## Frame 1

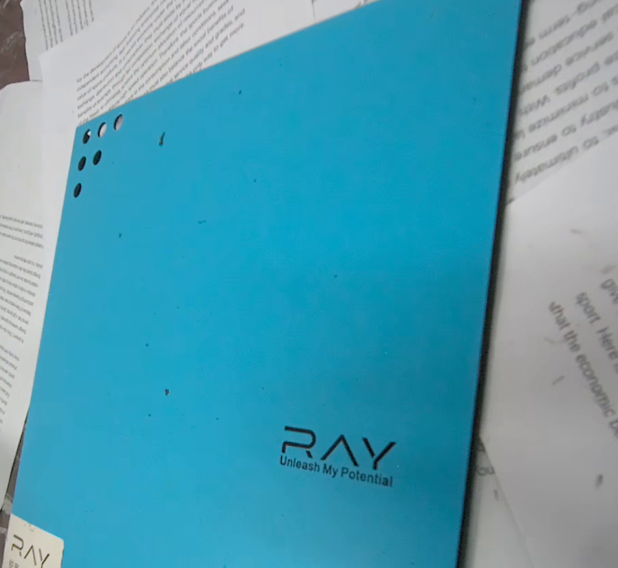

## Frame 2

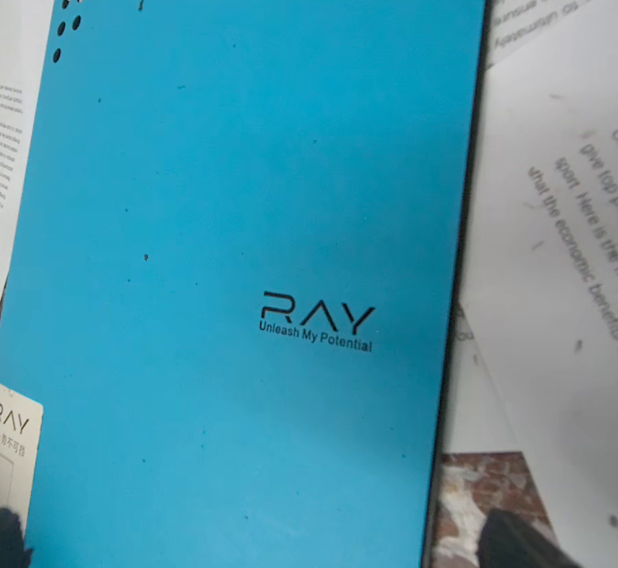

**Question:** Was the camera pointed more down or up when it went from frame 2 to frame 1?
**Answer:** Up

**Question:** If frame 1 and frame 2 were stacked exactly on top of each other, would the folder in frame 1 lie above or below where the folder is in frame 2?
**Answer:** Below

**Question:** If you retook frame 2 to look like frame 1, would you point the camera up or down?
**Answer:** Up

